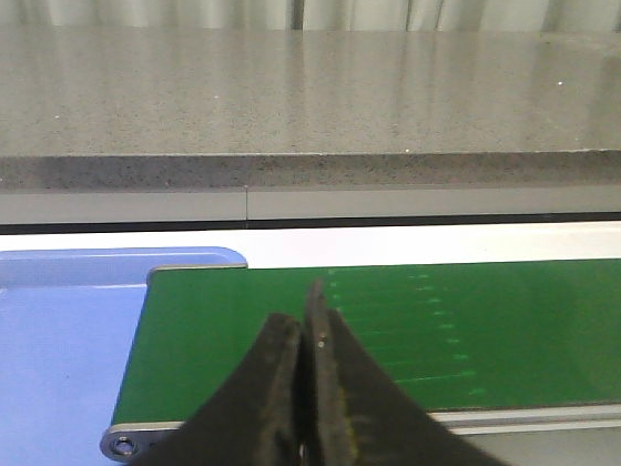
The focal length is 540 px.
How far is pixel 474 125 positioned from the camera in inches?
25.80

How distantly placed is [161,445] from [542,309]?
1.292ft

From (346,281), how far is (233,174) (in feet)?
0.696

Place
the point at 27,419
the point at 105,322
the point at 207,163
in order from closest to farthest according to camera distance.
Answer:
the point at 27,419 < the point at 105,322 < the point at 207,163

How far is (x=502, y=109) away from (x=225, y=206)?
1.240 ft

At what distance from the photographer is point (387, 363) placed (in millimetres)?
359

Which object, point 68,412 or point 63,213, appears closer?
point 68,412

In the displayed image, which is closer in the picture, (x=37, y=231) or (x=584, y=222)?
(x=37, y=231)

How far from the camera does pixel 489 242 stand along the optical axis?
0.612 meters

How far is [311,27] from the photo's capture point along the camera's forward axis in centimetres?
115.4

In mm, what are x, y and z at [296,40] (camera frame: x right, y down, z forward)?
(-27, -372, 1047)

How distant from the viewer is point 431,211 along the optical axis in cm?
63.9

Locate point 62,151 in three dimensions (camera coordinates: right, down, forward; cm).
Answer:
(-25.8, -8.5, 56.3)

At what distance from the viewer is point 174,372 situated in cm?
34.6

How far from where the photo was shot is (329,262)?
572mm

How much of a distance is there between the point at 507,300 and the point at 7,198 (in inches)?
20.00

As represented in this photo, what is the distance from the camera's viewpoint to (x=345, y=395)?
8.0cm

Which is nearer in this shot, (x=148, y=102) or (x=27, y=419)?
(x=27, y=419)

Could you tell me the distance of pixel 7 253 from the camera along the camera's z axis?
510 mm

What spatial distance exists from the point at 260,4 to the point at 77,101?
1.842 feet

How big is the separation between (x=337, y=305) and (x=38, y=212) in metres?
0.375

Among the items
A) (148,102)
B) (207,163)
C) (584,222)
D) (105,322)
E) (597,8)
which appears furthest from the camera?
(597,8)

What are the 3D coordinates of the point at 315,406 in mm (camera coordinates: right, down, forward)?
(1, 27, 87)
